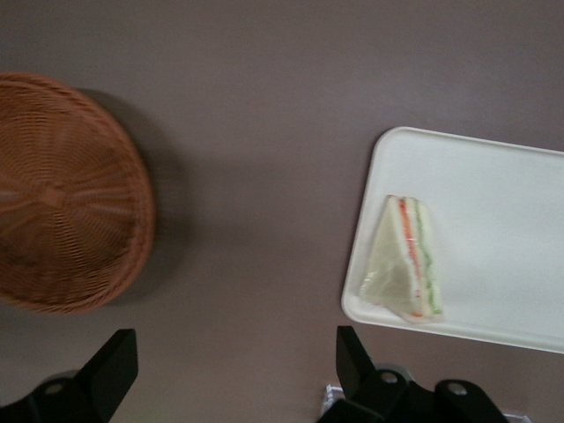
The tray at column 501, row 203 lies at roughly 0.426 m from the camera.
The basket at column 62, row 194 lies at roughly 0.445 m from the camera.
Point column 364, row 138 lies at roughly 0.416 m from the camera.
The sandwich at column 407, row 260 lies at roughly 0.447 m from the camera.
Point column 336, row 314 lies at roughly 0.474 m from the camera.
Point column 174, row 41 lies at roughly 0.399 m from the camera.
